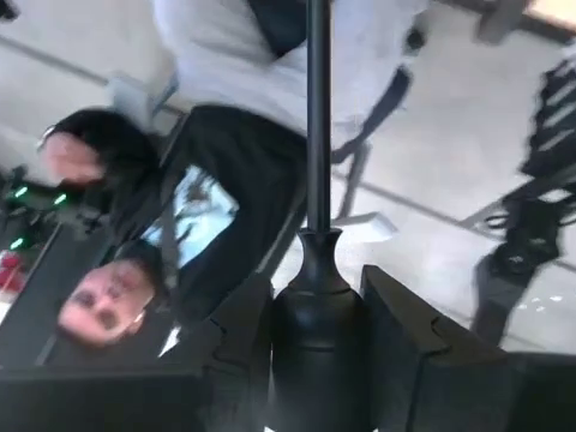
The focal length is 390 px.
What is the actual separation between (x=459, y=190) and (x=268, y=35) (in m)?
1.665

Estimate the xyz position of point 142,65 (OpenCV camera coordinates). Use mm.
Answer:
(-794, -818, 2078)

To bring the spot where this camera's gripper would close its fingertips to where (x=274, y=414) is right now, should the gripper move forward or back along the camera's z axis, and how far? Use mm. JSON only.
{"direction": "back", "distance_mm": 19}

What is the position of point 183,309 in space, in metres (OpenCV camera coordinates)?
(-0.257, 0.227, 0.938)

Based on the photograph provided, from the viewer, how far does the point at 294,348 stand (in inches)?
3.42

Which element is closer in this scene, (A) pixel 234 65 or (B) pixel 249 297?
(B) pixel 249 297

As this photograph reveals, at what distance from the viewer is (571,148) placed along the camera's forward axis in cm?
47.7

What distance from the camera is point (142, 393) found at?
1.38 inches

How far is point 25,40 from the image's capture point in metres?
2.229

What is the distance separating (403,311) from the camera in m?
0.078

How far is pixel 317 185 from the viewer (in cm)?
9.8

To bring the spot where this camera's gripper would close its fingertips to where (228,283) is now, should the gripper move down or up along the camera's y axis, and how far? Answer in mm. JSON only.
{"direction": "down", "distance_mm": 150}

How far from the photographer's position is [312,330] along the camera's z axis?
0.086 metres

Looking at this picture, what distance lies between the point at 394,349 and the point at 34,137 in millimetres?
4072

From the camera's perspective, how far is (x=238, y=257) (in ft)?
3.166

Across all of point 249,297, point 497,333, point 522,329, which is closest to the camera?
point 249,297

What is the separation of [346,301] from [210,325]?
34 millimetres

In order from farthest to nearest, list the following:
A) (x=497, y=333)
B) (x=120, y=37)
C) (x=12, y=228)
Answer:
(x=120, y=37) → (x=12, y=228) → (x=497, y=333)

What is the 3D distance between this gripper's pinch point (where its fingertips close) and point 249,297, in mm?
29

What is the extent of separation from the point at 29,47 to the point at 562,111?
277.6cm

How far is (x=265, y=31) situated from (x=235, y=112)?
19.3 centimetres

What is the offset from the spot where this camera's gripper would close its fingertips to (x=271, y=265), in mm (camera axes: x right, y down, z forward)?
(-52, 118, 959)

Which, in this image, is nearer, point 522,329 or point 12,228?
point 12,228

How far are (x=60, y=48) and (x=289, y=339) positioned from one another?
8.807 feet

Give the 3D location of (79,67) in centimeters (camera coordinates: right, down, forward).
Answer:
(-126.7, -90.0, 230.3)

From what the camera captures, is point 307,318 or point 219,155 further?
point 219,155

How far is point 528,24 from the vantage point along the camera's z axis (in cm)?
36.2
